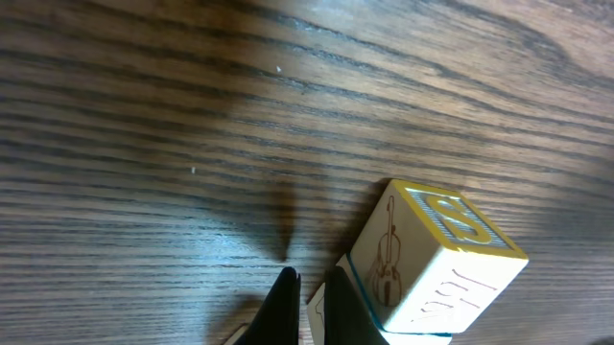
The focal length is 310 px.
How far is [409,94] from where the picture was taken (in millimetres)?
79

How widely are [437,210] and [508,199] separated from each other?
0.04 meters

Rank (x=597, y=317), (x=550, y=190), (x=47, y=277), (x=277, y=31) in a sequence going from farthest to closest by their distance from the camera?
(x=597, y=317) → (x=550, y=190) → (x=47, y=277) → (x=277, y=31)

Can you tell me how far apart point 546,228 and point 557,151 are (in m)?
0.04

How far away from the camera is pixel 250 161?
8.0 centimetres

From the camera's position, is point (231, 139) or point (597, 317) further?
point (597, 317)

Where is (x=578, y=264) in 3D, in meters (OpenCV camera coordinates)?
(0.126, 0.042, 0.144)

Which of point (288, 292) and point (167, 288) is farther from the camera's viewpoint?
point (167, 288)

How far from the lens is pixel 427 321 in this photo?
8.2cm

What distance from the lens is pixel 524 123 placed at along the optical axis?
0.302 feet

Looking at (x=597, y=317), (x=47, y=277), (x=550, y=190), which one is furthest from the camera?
(x=597, y=317)

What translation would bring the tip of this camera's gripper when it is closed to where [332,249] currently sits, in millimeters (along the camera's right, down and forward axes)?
(9, -8, 9)

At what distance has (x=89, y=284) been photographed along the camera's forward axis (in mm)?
91

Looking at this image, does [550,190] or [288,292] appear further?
[550,190]

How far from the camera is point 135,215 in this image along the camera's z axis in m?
0.08

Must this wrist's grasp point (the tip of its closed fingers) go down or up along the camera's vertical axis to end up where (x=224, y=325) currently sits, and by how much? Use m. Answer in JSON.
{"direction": "down", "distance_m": 0.022}

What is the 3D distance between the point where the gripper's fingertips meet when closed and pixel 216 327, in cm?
4.4

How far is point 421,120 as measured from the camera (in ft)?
0.28

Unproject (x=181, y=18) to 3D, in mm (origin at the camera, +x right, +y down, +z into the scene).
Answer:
(-25, -30, 60)

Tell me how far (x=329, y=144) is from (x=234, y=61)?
31 millimetres

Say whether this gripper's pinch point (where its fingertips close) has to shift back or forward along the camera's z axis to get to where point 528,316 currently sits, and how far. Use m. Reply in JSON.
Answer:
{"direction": "forward", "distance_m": 0.067}

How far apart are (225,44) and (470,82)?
0.204ft

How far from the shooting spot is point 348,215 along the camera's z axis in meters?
0.10

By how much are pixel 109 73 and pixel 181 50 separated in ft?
0.05

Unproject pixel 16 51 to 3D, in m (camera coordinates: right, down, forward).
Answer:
(-0.055, -0.023, 0.058)

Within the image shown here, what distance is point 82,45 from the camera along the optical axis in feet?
0.20
